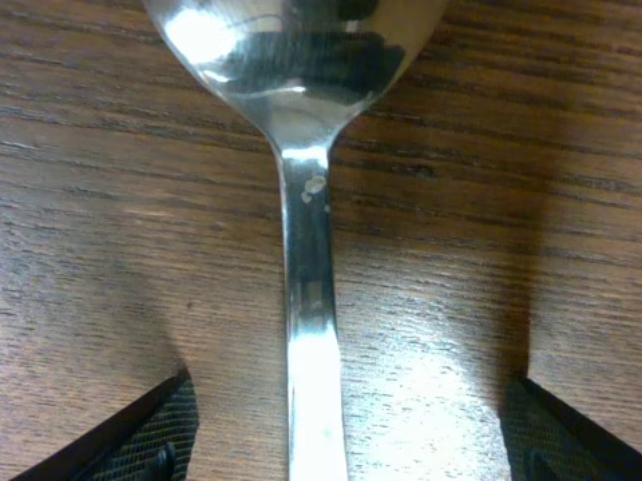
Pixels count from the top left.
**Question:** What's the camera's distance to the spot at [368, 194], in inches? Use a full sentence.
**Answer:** Seen from the camera, the spot at [368, 194] lies at a depth of 3.0 inches.

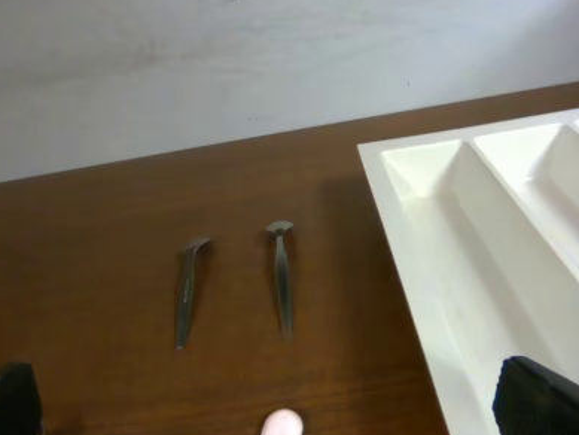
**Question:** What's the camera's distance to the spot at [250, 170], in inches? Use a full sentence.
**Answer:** Seen from the camera, the spot at [250, 170] lies at a depth of 21.2 inches.

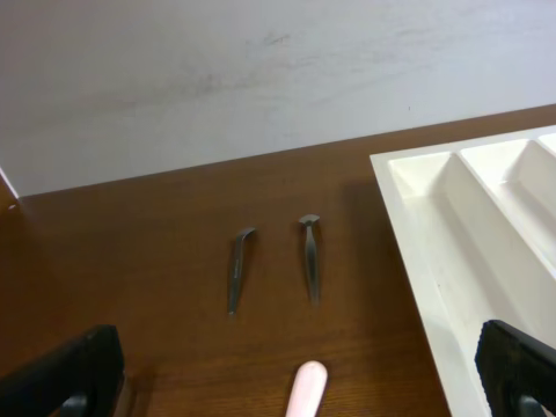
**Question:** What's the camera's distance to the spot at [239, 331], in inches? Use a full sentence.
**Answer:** Seen from the camera, the spot at [239, 331] lies at a depth of 12.5 inches.

